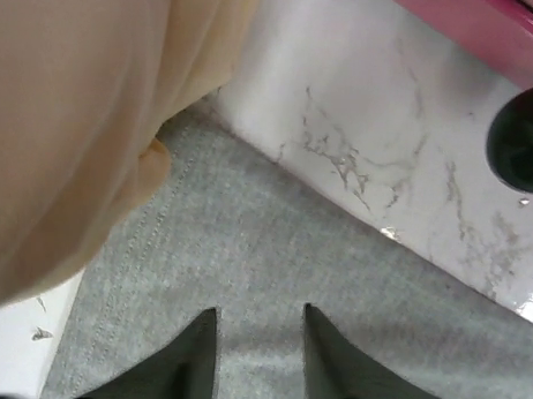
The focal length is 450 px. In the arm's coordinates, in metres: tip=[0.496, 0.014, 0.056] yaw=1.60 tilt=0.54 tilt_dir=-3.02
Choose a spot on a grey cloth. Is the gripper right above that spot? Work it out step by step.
Grey cloth: pixel (235, 236)
Where the gripper would land: (265, 274)
Error right in the picture ≈ -0.012 m
Error up in the picture ≈ 0.016 m
Picture right, in the arm's axes = (cos(yaw), sin(yaw)) = (cos(1.60), sin(1.60)) = (-0.029, 1.000)
Picture up, in the arm's axes = (-sin(yaw), cos(yaw)) = (-1.000, -0.029)
Move = error right × picture right + error up × picture up = -0.012 × (-0.029, 1.000) + 0.016 × (-1.000, -0.029) = (-0.016, -0.012) m
New position = tip + move = (0.496, 0.014) + (-0.016, -0.012) = (0.480, 0.002) m
Length of the move = √((-0.016)² + (-0.012)²) = 0.02000 m
Lined up (within 0.02 m)? 0.02000 ≥ 0.02, so no
